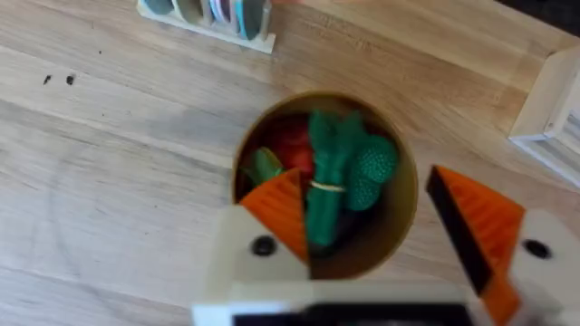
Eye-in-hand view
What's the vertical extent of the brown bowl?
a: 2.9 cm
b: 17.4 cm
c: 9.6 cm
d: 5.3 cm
c: 9.6 cm
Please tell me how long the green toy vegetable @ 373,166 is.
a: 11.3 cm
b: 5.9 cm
b: 5.9 cm
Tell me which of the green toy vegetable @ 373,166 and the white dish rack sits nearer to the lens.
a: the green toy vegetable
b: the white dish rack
a: the green toy vegetable
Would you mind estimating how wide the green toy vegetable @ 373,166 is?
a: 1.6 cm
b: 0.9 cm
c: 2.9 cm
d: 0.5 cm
c: 2.9 cm
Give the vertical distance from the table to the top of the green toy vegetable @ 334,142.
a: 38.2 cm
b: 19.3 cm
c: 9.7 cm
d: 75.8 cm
c: 9.7 cm
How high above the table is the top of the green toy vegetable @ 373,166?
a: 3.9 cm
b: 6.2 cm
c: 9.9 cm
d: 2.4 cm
c: 9.9 cm
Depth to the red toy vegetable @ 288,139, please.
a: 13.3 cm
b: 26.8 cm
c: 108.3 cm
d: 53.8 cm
b: 26.8 cm
